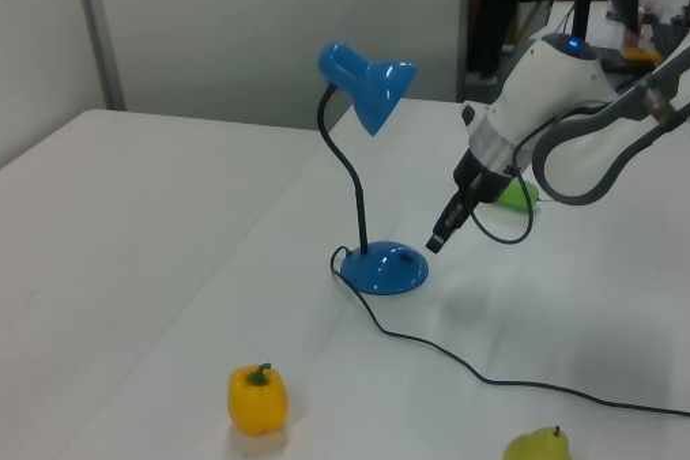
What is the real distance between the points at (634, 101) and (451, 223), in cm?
31.0
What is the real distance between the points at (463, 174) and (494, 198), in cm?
5.5
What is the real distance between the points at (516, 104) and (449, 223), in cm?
18.8
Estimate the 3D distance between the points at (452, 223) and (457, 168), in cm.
7.7
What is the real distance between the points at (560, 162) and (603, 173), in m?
0.050
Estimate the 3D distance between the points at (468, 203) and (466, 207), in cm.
0.7
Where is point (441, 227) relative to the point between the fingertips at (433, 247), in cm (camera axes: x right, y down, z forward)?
0.4, -1.9, -8.3
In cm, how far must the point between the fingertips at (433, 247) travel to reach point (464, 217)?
8.8
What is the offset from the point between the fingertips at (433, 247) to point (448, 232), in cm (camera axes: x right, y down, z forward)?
1.3, -1.3, -8.7
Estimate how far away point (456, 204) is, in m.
1.145
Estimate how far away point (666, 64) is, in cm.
89.2
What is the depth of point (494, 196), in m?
1.133
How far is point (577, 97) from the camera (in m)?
1.017
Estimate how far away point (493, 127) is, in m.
1.065
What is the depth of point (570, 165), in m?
0.950
